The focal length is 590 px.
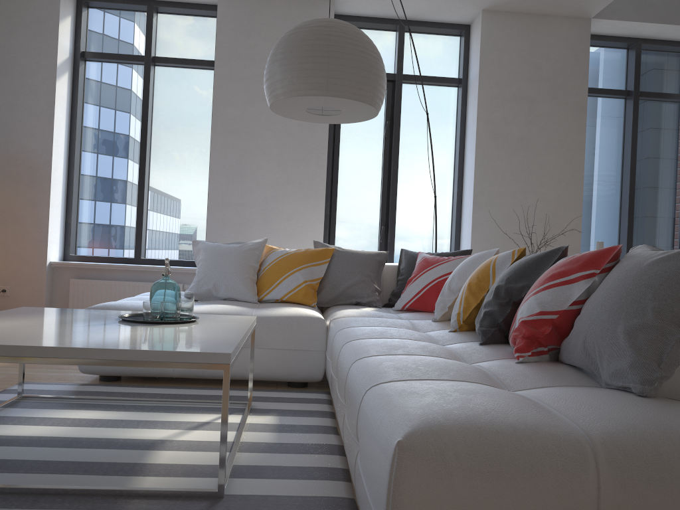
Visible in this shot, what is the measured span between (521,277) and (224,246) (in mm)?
2233

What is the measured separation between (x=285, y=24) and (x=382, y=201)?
1788 millimetres

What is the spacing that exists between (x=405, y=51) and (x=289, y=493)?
4.72m

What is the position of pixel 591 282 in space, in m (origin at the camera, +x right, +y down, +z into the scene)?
(0.80, 0.09, 1.87)

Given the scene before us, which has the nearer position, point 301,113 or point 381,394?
point 381,394

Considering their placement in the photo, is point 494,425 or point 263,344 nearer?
point 494,425

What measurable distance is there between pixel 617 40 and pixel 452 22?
162cm

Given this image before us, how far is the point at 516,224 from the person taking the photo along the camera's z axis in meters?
5.22

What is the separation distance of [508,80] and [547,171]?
877 millimetres

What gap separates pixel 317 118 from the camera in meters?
3.05

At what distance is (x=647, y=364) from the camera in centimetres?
148

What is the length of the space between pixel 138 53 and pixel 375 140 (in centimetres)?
234

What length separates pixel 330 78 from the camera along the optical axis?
260cm

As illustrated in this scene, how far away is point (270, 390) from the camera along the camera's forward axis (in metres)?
3.18

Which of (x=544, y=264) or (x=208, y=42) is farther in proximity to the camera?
(x=208, y=42)

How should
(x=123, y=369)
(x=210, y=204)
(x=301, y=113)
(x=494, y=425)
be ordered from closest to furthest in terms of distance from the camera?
(x=494, y=425), (x=301, y=113), (x=123, y=369), (x=210, y=204)

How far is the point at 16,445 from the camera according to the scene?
6.99ft

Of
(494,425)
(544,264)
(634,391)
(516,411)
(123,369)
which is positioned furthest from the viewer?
(123,369)

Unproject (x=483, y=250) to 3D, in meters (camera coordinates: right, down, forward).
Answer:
(1.27, -0.04, 5.19)

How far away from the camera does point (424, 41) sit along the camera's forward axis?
563cm

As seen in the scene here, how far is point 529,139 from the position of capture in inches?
206

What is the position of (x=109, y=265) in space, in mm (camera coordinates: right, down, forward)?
(-1962, 93, 5021)

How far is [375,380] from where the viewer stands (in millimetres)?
1659
